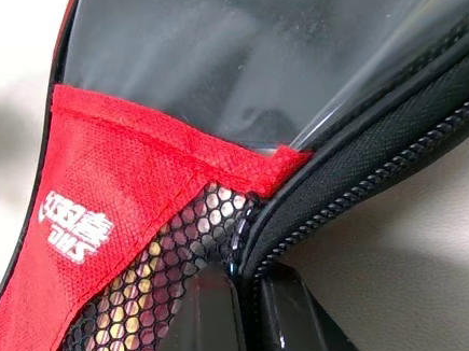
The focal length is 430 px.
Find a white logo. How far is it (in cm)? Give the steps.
Position in the image: (80, 230)
Opposite edges: (59, 251), (82, 206)
Apparent span = sqrt((82 - 59)^2 + (251 - 206)^2) = 51 px
Real span ≈ 1.5 cm
Distance = focal length * real span / apparent span = 430 * 1.5 / 51 = 12.6 cm
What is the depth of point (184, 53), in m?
0.118
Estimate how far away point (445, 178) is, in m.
0.094
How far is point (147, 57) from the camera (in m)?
0.128
